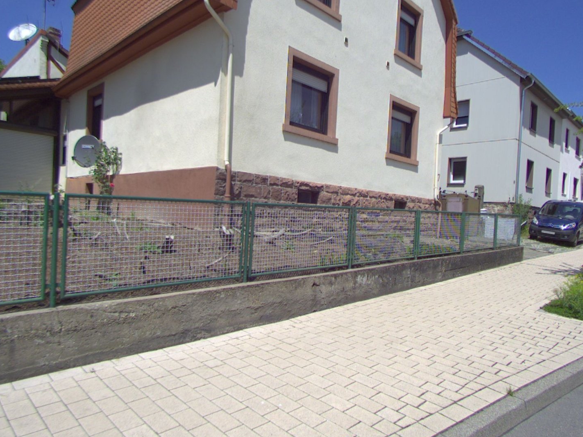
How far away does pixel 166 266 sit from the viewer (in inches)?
179

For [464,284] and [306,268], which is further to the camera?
[464,284]

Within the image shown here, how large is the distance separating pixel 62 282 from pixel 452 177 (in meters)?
20.7

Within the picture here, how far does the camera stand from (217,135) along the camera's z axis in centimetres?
743

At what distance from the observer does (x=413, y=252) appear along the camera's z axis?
7.55m

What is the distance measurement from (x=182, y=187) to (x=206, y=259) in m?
3.83

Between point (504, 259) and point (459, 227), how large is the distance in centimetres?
252

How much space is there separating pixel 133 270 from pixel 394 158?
349 inches

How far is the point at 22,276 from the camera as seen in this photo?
3671 mm

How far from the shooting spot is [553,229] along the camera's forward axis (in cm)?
1773

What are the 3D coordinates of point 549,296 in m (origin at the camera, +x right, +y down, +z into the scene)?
(4.47, 1.30, 7.02)

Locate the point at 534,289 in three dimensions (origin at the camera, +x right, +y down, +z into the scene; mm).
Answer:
(4521, 1276, 7521)

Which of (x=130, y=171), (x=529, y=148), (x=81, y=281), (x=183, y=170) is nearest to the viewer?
(x=81, y=281)

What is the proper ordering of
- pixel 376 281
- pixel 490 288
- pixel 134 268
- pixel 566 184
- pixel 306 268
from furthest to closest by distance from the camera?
pixel 566 184, pixel 490 288, pixel 376 281, pixel 306 268, pixel 134 268

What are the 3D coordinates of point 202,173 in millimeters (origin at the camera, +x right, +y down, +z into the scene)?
(-1681, -826, 7675)

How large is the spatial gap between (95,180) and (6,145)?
5511mm

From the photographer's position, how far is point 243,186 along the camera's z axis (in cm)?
781

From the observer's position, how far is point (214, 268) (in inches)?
184

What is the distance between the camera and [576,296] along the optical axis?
598cm

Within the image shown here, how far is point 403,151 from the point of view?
500 inches

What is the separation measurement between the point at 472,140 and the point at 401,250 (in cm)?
1498

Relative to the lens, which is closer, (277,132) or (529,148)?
(277,132)
